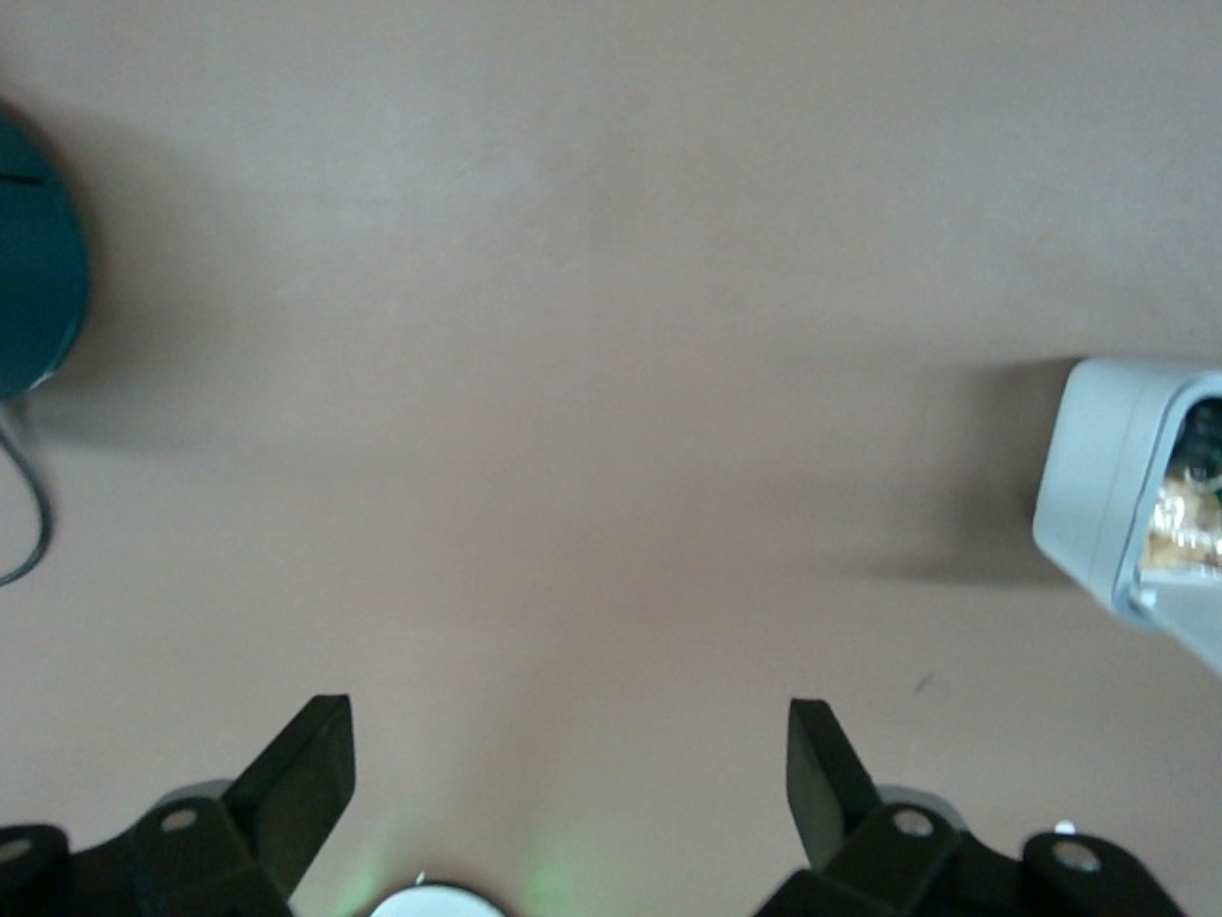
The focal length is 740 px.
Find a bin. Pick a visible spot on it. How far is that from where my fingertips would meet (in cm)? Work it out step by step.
Where the fingertips would meet: pixel (570, 746), depth: about 16.4 cm
Bin: pixel (1119, 488), depth: about 42.5 cm
Forward = object depth - fingertip depth = 42.5 - 16.4 = 26.1 cm
Right of the fingertips: about 30.2 cm
Down from the fingertips: about -5.0 cm
Distance = sqrt(forward^2 + right^2 + down^2) = sqrt(26.1^2 + 30.2^2 + (-5.0)^2) = 40.2 cm
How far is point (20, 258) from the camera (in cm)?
47.0
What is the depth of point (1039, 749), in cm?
58.7
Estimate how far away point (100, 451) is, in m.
0.58
